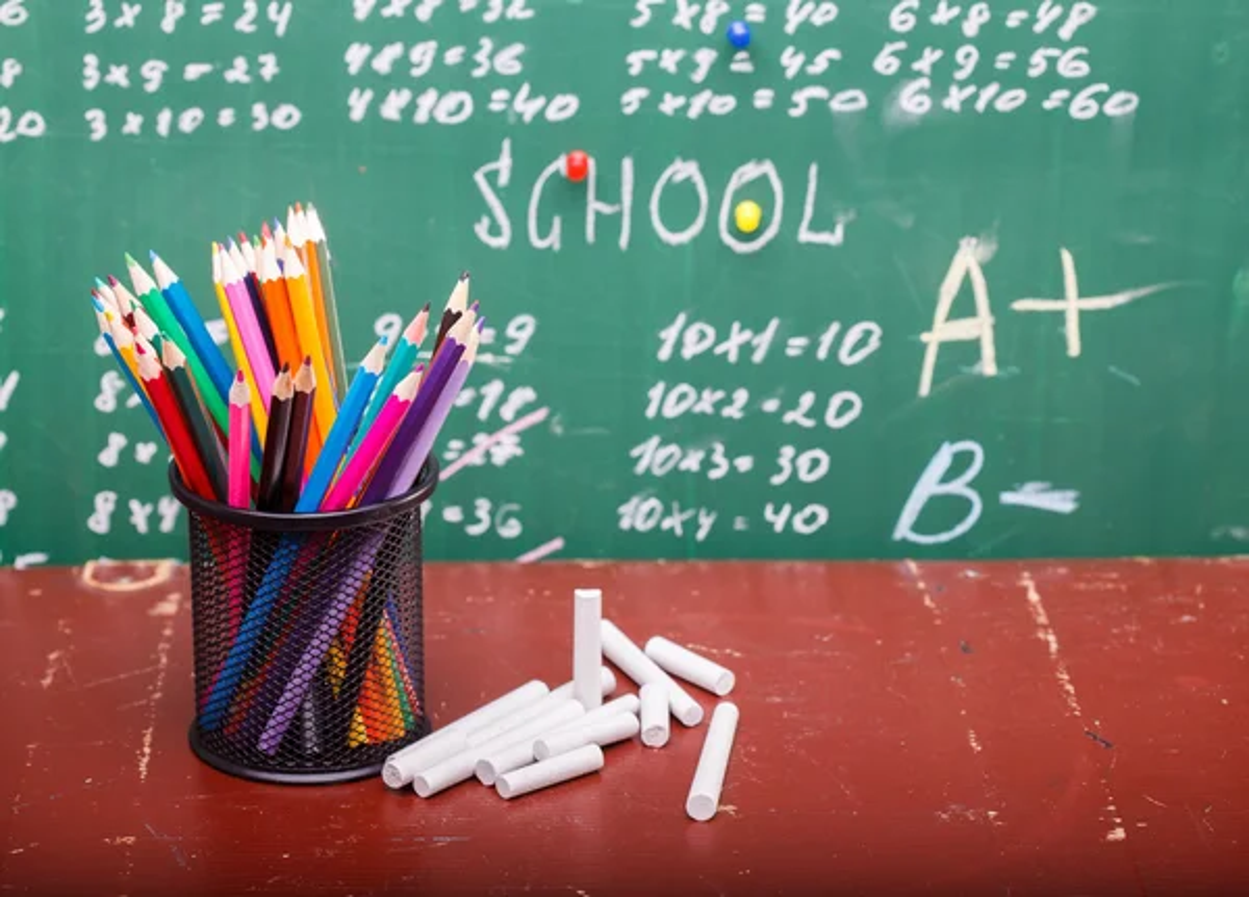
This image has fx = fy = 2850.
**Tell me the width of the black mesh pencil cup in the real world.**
8.3 cm.

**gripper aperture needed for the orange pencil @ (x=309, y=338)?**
0.7 cm.

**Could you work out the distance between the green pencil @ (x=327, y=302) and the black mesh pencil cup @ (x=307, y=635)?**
12.5 cm.

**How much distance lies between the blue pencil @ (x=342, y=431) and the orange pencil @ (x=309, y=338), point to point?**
4.0 cm.

